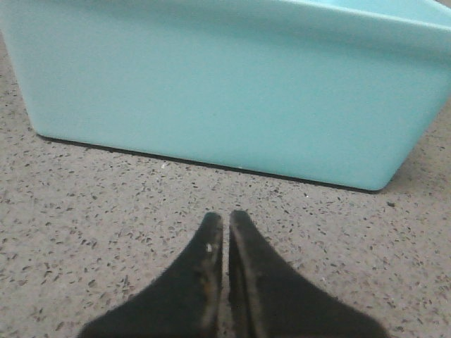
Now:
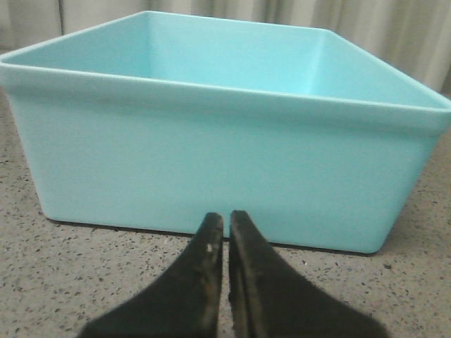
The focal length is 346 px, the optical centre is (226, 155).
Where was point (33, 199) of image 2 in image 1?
[22, 114]
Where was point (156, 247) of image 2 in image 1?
[153, 171]
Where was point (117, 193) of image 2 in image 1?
[112, 111]
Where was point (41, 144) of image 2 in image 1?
[27, 46]
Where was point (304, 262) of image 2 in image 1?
[305, 195]
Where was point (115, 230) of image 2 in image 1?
[110, 151]
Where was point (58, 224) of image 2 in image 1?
[49, 141]
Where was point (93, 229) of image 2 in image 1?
[86, 149]
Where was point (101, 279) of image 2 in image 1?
[94, 198]
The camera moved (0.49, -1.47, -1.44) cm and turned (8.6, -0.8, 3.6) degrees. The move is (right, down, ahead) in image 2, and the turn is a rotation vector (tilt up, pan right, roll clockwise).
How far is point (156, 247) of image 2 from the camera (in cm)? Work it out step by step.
Match in image 1: (153, 171)
Lens distortion: small
With the camera's turn undone = (153, 171) rotated by (-8.6, 0.8, -3.6) degrees = (159, 228)
Shift in y = 228 - 247 = -19 px
Pixels from centre = 228 - 155 = 73 px
Depth = (focal length · move down - pixels from centre · move ahead) / shift = (346 · (-1.47) - 73 · (-1.44)) / (-19) = (-508.62 - (-105.12)) / (-19) = -403.5 / (-19) = 21.2 cm
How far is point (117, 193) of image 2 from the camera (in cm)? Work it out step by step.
Match in image 1: (112, 111)
Lens distortion: small
With the camera's turn undone = (112, 111) rotated by (-8.6, 0.8, -3.6) degrees = (117, 170)
Shift in y = 170 - 193 = -23 px
Pixels from centre = 170 - 155 = 15 px
Depth = (focal length · move down - pixels from centre · move ahead) / shift = (346 · (-1.47) - 15 · (-1.44)) / (-23) = (-508.62 - (-21.6)) / (-23) = -487.02 / (-23) = 21.2 cm
